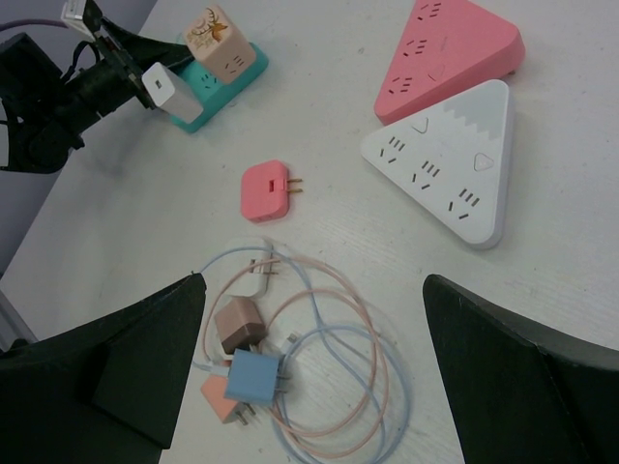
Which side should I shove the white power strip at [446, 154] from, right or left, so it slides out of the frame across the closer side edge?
left
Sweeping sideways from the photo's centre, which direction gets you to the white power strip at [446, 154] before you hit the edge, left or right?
right
